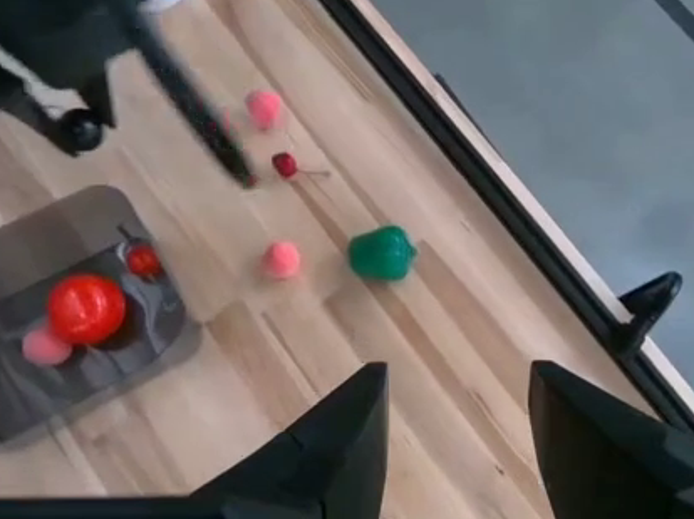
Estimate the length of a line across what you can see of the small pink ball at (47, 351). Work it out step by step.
Actual size ~ 3.4 cm
Endpoints: (26, 337), (63, 362)
Size in the image = sqrt((63 - 26)**2 + (362 - 337)**2) = 45 px
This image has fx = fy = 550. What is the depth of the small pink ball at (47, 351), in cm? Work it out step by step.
Distance from the camera = focal length * actual size / size in the image = 550 * 3.4 / 45 = 41.6 cm
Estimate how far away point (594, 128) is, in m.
1.591
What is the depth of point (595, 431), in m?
0.075
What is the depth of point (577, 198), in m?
1.523
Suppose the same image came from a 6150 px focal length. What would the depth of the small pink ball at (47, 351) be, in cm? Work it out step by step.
Distance from the camera = focal length * actual size / size in the image = 6150 * 3.4 / 45 = 464.7 cm
